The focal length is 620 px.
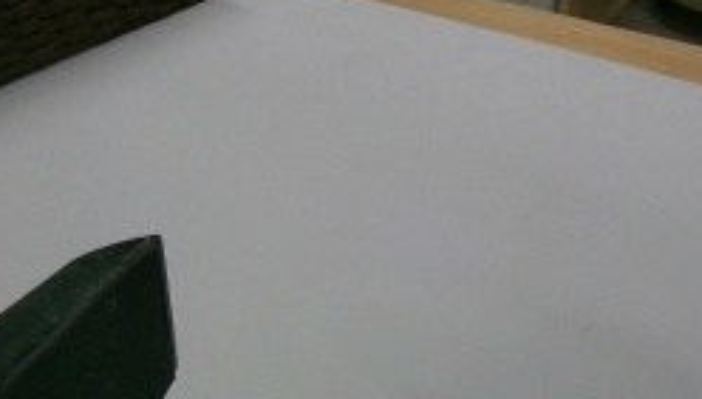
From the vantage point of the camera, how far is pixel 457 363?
23.8 cm

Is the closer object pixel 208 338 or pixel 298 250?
pixel 208 338

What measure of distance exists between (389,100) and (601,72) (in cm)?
14.3

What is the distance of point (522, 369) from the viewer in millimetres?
233

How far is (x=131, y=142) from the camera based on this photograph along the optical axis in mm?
387

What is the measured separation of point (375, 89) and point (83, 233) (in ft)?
0.643

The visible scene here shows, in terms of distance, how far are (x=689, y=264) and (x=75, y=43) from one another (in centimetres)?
44.3

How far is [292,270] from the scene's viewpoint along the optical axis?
288 mm

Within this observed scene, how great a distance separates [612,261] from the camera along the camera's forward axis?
270 mm

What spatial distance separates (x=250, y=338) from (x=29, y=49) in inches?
12.51

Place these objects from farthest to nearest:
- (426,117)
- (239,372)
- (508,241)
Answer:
(426,117) > (508,241) > (239,372)

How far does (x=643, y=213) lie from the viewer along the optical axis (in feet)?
0.953

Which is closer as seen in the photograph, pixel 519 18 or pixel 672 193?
pixel 672 193

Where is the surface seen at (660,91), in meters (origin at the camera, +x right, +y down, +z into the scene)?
(0.195, -0.068, 0.372)

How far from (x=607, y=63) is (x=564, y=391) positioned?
10.37 inches

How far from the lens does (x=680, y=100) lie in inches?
14.26

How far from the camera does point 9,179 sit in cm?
36.9

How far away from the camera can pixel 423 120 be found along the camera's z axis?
374 mm

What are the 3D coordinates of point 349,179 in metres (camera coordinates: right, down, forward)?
(0.000, -0.011, 0.337)

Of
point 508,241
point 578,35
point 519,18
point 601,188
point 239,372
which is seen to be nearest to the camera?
point 239,372

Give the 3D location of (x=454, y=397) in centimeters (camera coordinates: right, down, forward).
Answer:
(3.9, 7.5, 22.7)

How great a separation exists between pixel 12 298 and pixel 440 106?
252mm

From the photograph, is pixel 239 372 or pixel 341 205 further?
pixel 341 205
